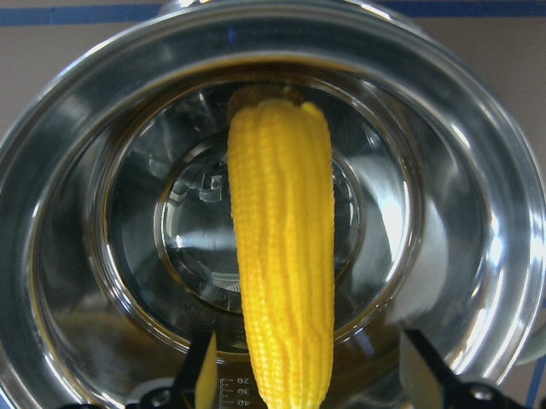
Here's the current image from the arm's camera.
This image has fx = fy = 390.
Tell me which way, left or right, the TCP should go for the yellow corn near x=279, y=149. Confirmed: left.
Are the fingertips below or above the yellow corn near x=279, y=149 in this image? In the image, the fingertips are below the yellow corn near x=279, y=149.
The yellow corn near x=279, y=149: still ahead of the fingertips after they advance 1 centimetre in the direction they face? Yes.
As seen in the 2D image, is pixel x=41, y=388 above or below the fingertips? In the 2D image, pixel x=41, y=388 is below the fingertips.
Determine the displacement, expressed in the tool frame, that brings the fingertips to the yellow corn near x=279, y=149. It's 0.011 m left, 0.081 m up and 0.023 m forward in the gripper's frame.
